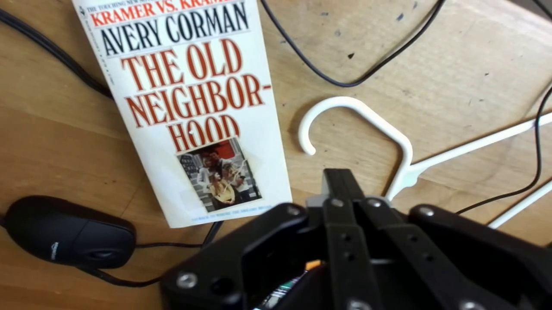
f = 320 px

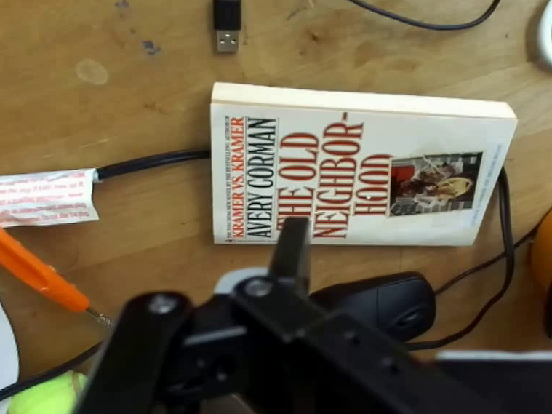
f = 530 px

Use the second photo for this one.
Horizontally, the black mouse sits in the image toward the right.
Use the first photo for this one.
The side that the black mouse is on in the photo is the left.
